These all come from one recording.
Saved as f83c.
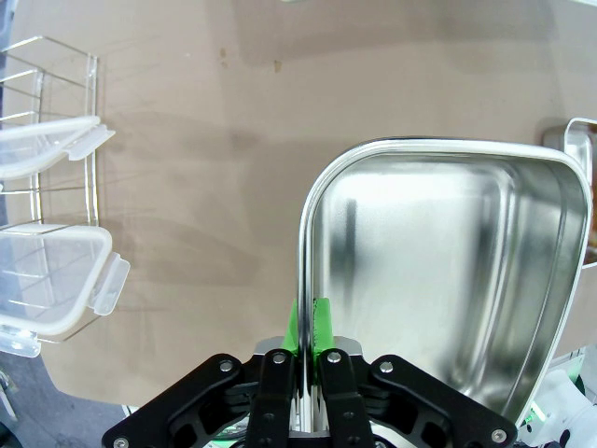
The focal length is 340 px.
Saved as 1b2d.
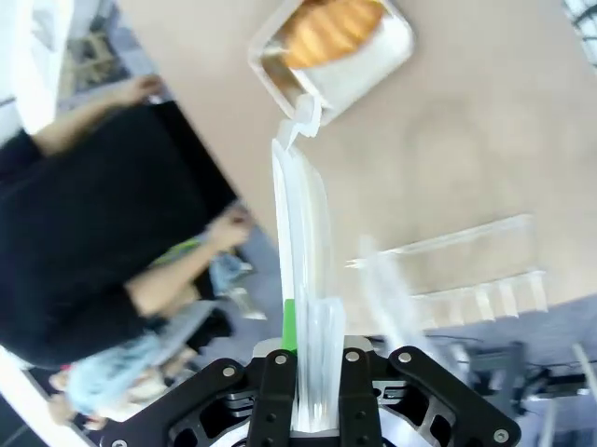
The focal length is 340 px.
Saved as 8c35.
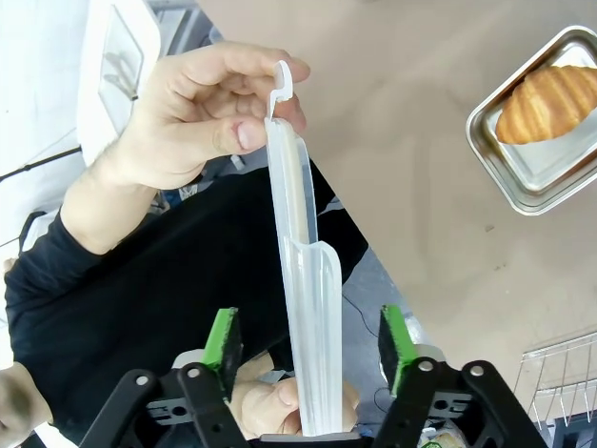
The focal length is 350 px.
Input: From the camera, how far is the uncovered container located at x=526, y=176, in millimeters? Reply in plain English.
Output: 332 millimetres.
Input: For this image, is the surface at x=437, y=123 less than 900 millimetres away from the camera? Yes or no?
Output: Yes
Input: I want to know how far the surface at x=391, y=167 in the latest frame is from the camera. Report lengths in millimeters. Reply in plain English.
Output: It's roughly 454 millimetres from the lens.
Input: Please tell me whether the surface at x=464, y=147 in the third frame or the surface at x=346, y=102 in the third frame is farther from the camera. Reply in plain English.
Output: I'd go with the surface at x=346, y=102 in the third frame.
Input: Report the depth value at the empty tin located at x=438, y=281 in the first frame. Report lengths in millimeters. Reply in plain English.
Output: About 211 millimetres.
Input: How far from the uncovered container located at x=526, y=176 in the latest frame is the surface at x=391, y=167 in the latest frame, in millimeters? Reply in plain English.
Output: About 184 millimetres, straight-line.
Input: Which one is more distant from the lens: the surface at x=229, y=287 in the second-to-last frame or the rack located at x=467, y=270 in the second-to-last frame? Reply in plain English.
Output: The surface at x=229, y=287 in the second-to-last frame is farther.
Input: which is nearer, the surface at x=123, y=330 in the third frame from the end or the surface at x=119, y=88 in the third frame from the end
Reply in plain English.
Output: That's the surface at x=119, y=88 in the third frame from the end.
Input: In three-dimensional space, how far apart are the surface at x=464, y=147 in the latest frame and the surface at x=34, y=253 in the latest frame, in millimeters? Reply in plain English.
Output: Approximately 617 millimetres.
